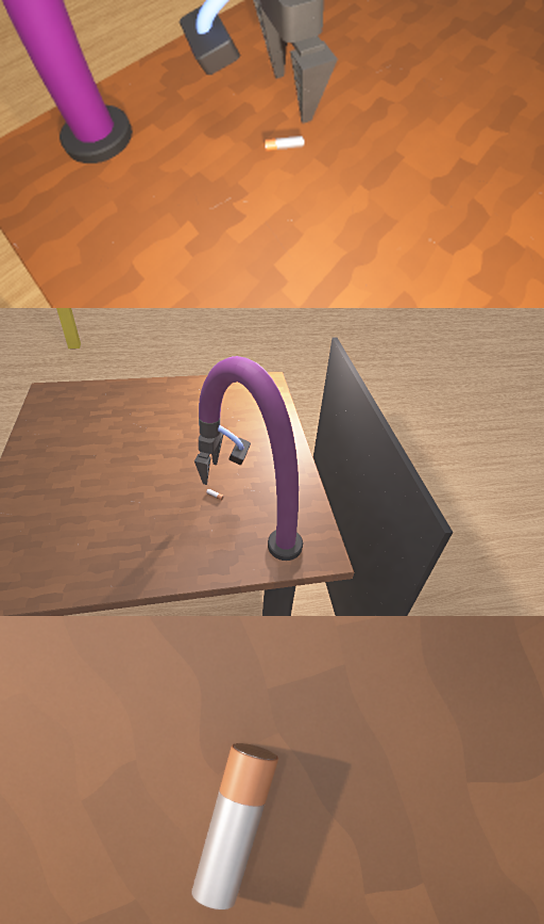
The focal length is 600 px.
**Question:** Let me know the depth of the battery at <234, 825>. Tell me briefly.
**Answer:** 17.6 centimeters, roughly.

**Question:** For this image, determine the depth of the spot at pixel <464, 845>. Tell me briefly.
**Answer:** Its depth is about 19.6 centimeters.

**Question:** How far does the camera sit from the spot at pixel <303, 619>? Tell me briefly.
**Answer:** It's 17.4 centimeters away.

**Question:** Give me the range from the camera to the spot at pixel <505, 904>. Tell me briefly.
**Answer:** Its depth is about 20.3 centimeters.

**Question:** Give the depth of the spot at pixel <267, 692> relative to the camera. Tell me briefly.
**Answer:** Roughly 18.0 centimeters.

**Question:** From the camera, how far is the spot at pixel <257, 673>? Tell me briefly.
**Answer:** About 17.8 centimeters from the camera.

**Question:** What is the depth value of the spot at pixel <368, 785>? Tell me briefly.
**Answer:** Around 18.9 centimeters.

